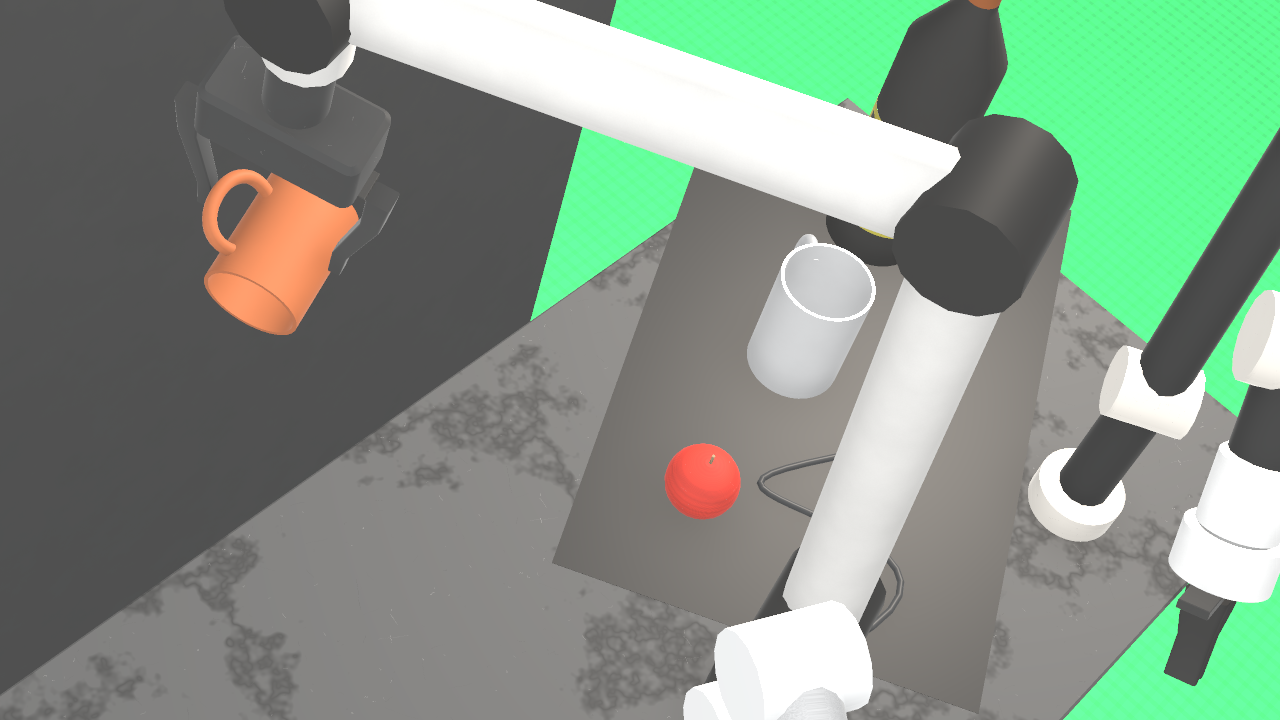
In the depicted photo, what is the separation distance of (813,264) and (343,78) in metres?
0.460

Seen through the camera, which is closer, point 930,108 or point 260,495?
point 930,108

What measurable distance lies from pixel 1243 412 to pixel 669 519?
521mm

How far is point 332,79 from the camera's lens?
1129 millimetres

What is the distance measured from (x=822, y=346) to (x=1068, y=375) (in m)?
0.270

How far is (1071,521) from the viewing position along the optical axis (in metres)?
1.596

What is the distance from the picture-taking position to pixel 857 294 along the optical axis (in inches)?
63.70

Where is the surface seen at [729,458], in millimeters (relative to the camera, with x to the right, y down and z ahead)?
(71, 78, 1536)

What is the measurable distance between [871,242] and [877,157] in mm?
730

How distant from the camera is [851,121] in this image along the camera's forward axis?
1013 mm

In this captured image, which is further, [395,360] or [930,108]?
[395,360]

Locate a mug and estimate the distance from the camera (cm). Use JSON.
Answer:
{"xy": [272, 251], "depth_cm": 133.1}

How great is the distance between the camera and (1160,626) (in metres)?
2.729

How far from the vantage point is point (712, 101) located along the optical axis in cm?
101.6

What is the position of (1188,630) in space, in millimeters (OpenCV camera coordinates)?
(341, 168, 1208)

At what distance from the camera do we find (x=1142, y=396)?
58.22 inches

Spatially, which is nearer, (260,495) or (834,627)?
(834,627)

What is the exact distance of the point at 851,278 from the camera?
5.308 feet
